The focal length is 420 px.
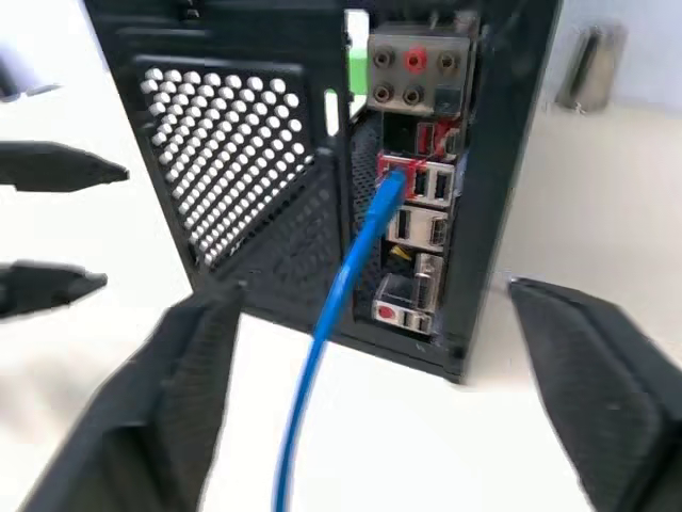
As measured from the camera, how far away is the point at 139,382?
6.3 cm

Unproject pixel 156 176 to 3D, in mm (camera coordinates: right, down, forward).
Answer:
(-101, -45, 237)

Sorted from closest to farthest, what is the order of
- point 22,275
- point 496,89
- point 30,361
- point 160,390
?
point 160,390, point 496,89, point 22,275, point 30,361

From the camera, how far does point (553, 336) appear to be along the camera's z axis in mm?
83

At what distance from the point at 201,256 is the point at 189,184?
5.6cm

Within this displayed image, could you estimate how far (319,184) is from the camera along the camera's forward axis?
0.193 metres

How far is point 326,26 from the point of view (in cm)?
14.9

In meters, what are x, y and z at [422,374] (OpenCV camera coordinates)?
(0.050, 0.069, 0.245)

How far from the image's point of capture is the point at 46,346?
26.8 cm

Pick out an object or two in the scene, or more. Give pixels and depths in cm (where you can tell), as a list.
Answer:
- port [417, 184]: 17.5 cm
- blue ethernet cable [346, 272]

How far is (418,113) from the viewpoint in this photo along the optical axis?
0.155m

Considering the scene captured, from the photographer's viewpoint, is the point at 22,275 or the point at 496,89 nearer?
the point at 496,89

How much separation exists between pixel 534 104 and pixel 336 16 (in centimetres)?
7.4

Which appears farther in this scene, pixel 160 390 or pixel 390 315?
pixel 390 315

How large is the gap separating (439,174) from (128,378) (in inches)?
5.41

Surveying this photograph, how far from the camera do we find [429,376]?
24.4cm

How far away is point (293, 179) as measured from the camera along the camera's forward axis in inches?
7.79

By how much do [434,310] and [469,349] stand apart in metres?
0.030
